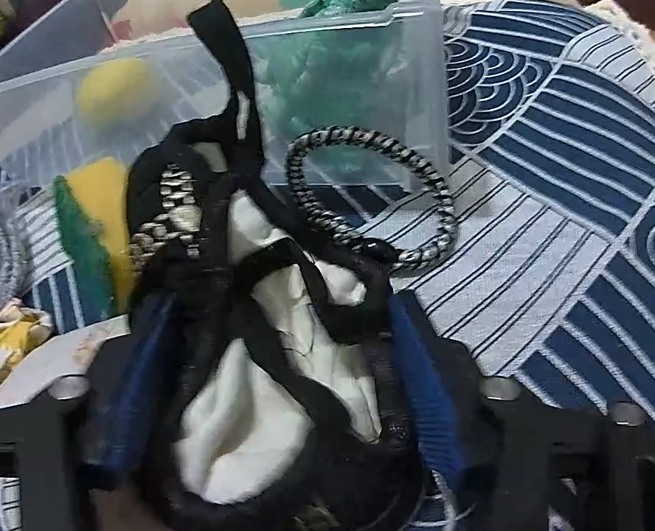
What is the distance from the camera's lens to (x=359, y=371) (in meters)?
0.110

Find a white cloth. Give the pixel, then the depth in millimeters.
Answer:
(250, 395), 97 millimeters

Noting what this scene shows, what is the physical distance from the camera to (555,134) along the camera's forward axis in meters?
0.162

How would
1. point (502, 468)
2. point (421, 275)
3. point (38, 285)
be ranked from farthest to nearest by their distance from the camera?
point (38, 285), point (421, 275), point (502, 468)

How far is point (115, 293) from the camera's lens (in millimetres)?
137

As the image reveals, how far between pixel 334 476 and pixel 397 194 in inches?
4.19

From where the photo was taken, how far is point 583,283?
126 millimetres

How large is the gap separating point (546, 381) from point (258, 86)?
12.5cm

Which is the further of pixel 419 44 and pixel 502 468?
pixel 419 44

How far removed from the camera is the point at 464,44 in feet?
0.724

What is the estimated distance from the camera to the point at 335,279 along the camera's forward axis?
0.118 m

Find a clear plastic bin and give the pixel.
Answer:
(161, 115)

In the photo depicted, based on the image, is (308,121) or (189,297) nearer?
(189,297)

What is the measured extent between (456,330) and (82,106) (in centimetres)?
16.3

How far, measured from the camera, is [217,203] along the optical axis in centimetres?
11.8

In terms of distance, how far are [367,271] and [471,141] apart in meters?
0.089

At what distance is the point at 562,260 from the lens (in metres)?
0.133

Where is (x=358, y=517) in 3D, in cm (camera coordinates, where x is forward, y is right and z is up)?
(10.0, 0.9, -6.3)

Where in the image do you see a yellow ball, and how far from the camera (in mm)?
[115,90], 148 mm

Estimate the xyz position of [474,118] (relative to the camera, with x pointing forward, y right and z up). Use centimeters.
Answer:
(18.6, 6.6, 6.2)

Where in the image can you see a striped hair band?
(368, 203)

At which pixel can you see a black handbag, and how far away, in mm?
(235, 262), 114 mm
